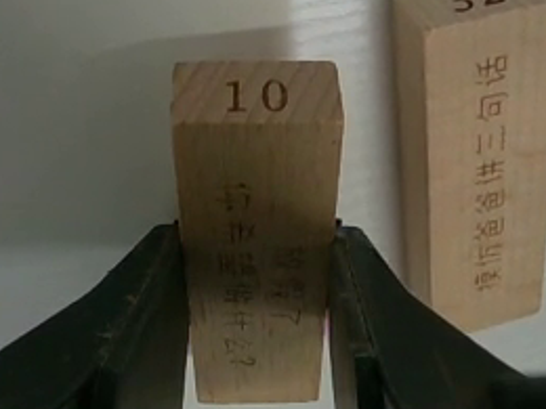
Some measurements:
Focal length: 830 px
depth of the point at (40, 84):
12.7 cm
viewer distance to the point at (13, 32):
12.1 cm
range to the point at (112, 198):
14.4 cm
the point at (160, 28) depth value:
12.6 cm
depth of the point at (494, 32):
12.5 cm
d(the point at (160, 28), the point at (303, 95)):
2.6 cm
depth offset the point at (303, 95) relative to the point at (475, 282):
-4.4 cm
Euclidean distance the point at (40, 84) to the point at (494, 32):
7.1 cm
